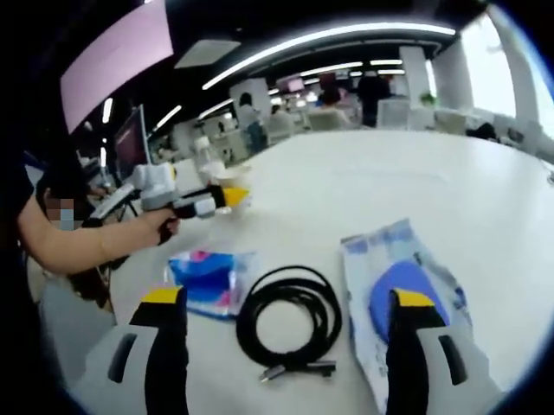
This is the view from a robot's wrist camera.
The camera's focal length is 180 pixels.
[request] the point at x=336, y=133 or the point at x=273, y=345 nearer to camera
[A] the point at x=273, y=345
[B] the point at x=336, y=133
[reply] A
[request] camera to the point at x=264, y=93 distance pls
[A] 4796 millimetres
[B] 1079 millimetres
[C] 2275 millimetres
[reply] A
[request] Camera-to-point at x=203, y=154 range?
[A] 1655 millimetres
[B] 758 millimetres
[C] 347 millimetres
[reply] C
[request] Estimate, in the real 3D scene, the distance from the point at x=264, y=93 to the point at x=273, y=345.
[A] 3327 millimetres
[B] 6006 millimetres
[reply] B
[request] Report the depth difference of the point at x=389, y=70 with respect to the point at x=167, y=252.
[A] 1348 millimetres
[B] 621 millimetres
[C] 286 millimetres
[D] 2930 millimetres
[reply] D
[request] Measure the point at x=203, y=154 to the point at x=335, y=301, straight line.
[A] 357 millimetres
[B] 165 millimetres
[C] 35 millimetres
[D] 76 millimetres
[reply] A
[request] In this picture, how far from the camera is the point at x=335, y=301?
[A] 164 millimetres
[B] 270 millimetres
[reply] A
